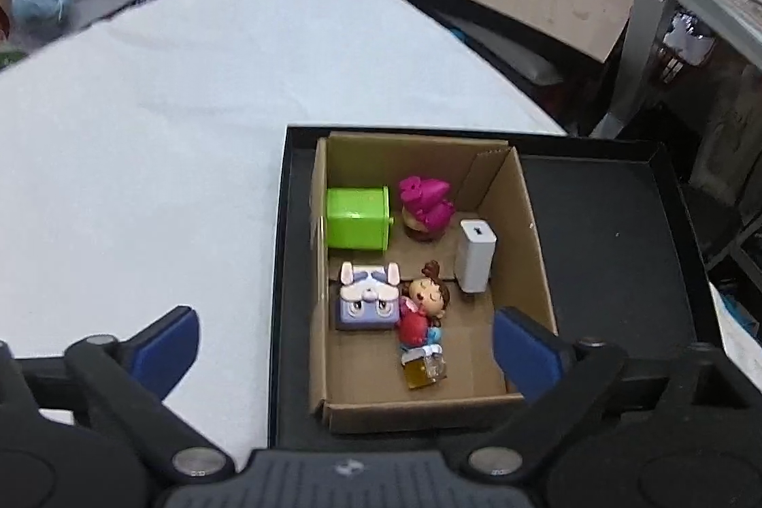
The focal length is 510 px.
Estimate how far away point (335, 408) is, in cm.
26.0
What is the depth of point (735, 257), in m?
0.672
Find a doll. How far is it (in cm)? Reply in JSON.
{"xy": [425, 307], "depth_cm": 36.6}
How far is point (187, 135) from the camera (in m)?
0.485
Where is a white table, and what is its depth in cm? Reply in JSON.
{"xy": [116, 147], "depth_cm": 47.1}
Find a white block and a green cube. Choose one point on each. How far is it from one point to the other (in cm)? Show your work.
White block: at (476, 256), depth ≈ 36.2 cm
Green cube: at (357, 218), depth ≈ 37.4 cm
Gap in the image plane ≈ 9.1 cm
Depth gap = 37.4 − 36.2 = 1.2 cm
Straight-line distance = √(gap in the image plane² + depth gap²) = √(9.1² + 1.2²) = 9.2 cm
